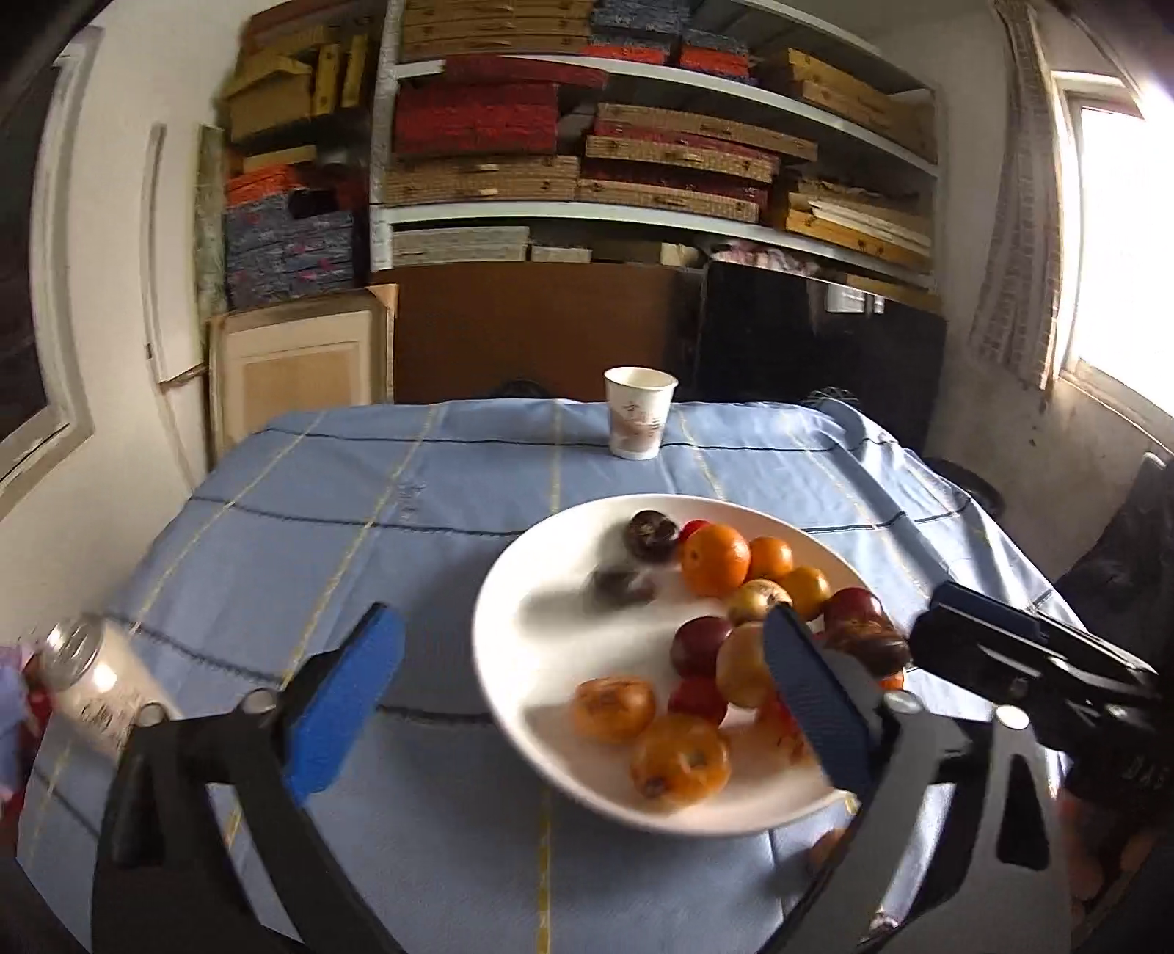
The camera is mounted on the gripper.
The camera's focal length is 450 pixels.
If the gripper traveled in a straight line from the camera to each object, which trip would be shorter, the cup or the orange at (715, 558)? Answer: The orange.
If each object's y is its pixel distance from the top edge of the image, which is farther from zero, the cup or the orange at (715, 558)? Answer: The orange.
